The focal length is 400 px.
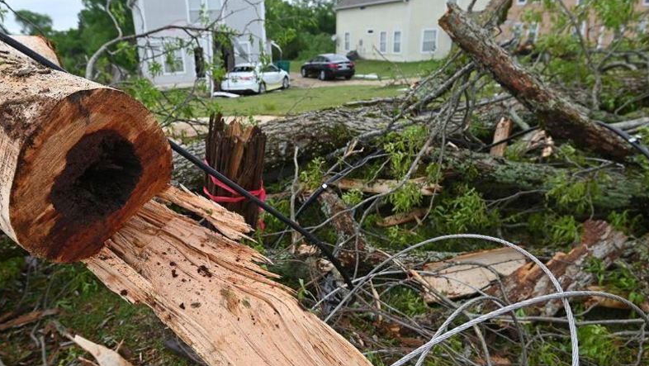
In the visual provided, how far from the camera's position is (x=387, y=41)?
23.8m

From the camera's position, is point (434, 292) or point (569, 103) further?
point (569, 103)

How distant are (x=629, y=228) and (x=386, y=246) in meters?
1.85

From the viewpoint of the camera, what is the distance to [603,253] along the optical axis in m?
2.86

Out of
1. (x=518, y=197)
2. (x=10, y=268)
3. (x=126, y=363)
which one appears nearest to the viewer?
(x=126, y=363)

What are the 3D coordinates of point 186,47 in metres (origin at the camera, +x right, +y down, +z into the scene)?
(-1.38, -1.34, 3.79)

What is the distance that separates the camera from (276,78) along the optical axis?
46.4ft

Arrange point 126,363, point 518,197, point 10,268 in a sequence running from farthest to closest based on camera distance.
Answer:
point 518,197, point 10,268, point 126,363

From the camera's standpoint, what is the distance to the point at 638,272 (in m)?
2.85

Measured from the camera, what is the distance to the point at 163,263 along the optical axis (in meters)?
1.41

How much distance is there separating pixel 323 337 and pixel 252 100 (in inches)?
386

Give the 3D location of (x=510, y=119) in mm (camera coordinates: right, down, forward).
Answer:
(1941, -680, 4474)

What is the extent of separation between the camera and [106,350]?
7.01 ft

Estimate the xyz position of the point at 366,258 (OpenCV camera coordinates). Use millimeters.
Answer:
(257, 488, 2662)

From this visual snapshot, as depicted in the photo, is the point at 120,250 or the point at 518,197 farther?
the point at 518,197

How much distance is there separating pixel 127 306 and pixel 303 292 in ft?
4.58

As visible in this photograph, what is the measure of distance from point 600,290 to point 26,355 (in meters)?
3.64

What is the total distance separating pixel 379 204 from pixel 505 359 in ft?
5.62

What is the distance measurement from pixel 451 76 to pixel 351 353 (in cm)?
293

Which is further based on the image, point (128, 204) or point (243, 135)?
point (243, 135)

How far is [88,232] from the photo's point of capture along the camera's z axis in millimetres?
1237

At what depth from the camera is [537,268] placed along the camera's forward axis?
8.74 ft

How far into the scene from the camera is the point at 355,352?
1.34 metres
